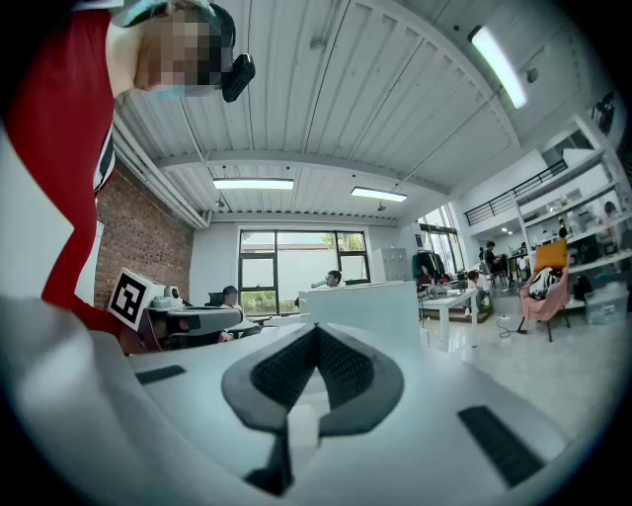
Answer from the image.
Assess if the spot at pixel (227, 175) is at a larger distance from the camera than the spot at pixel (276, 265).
No
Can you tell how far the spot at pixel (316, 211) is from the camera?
About 3.65 meters
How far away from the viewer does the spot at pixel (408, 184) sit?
About 2.33 meters
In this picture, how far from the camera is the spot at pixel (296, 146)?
About 1.77 meters
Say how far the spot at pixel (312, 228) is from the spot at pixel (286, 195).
About 1.25 meters
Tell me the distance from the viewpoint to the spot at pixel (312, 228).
About 3.86 meters
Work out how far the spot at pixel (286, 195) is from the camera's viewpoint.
About 2.85 meters
